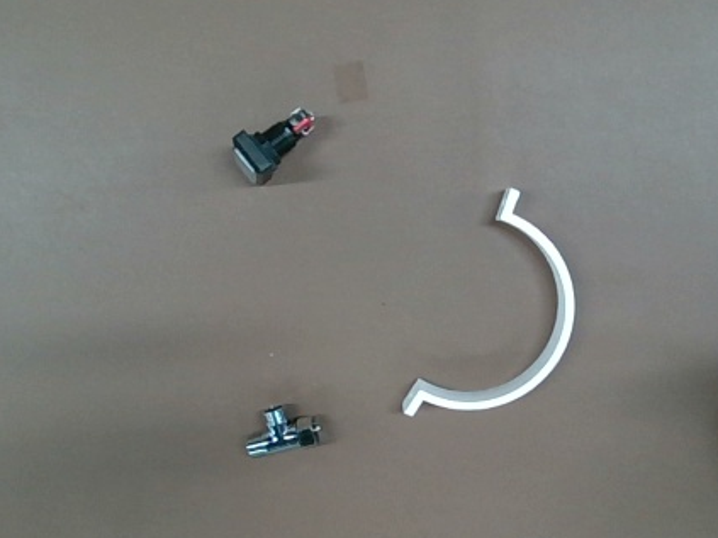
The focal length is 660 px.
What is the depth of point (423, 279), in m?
0.527
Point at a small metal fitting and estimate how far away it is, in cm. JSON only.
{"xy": [282, 437], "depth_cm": 53.4}
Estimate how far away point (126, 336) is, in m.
0.539
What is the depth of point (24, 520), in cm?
56.5
